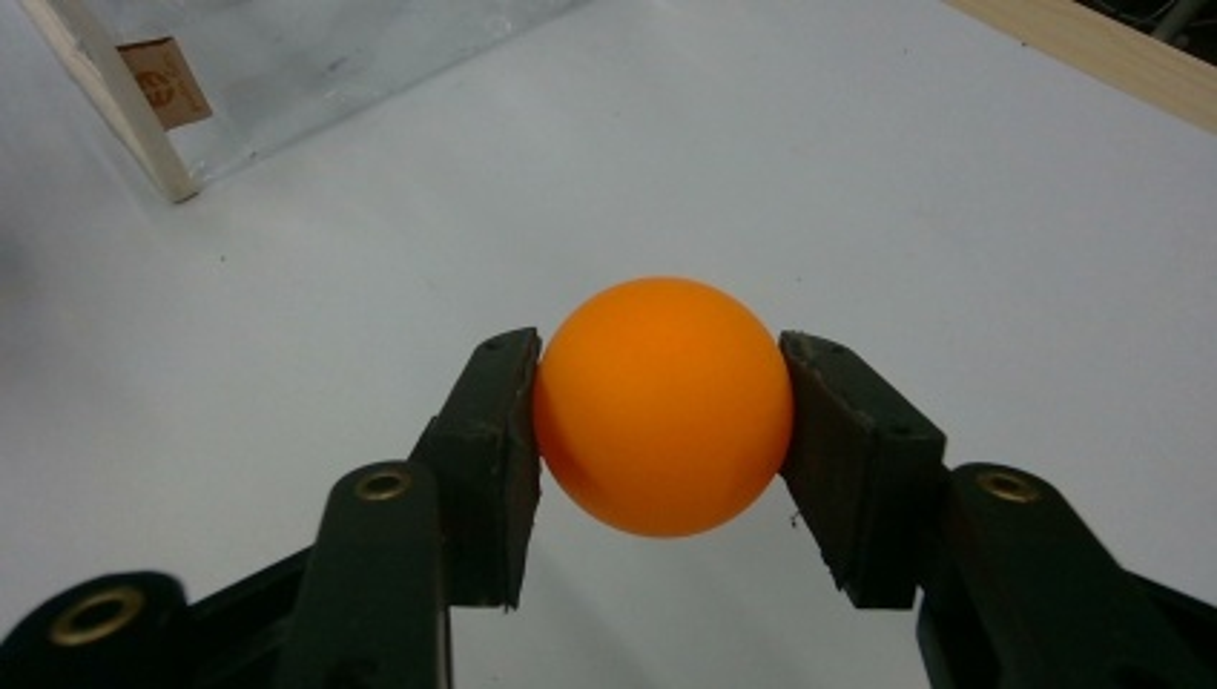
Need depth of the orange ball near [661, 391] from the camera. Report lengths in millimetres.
About 76 mm.
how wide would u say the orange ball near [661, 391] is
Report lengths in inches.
Roughly 1.4 in.
